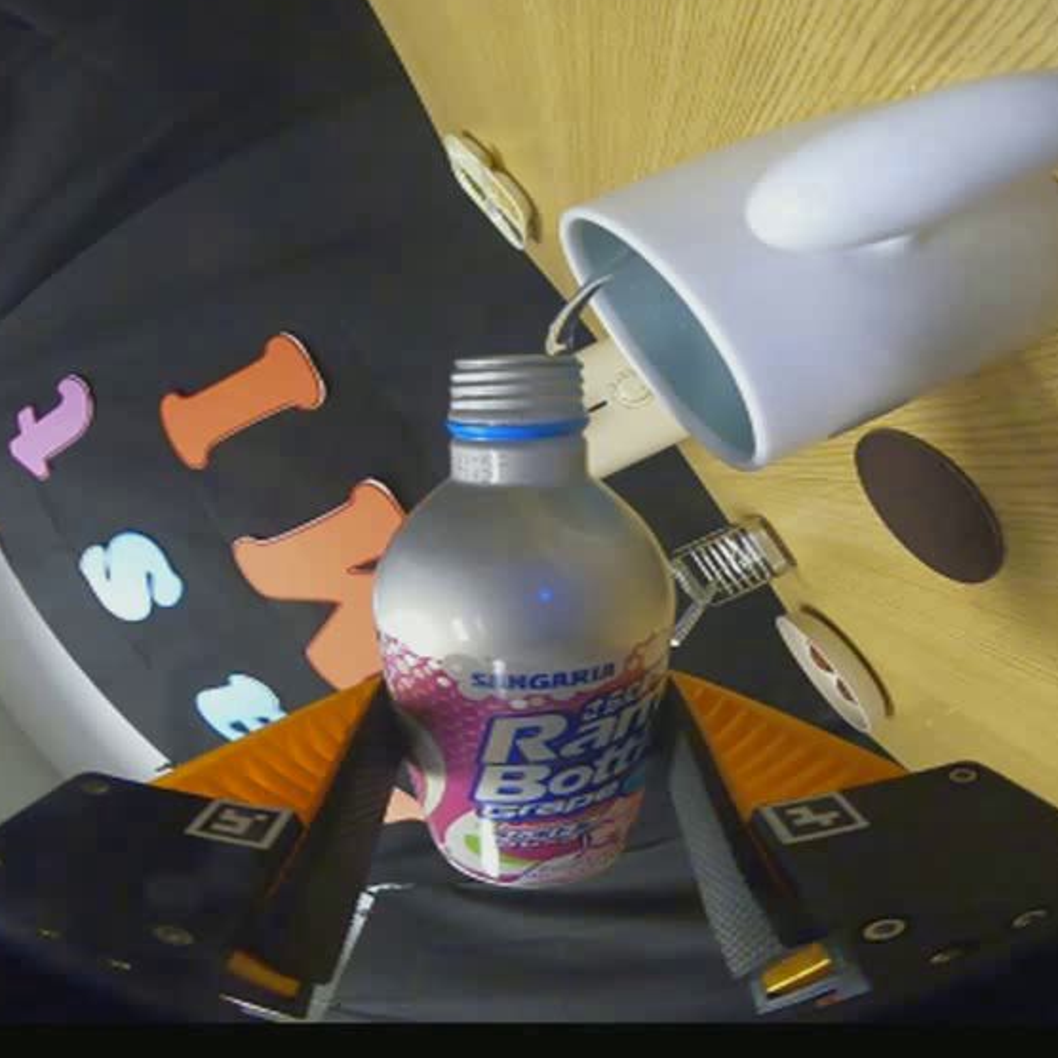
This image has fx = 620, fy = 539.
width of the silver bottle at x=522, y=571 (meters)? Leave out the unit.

0.055

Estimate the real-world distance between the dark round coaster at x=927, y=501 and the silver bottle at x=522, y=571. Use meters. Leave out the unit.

0.162

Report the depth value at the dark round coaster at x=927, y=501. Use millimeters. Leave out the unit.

180

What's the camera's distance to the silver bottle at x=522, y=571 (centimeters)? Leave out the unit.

10.3

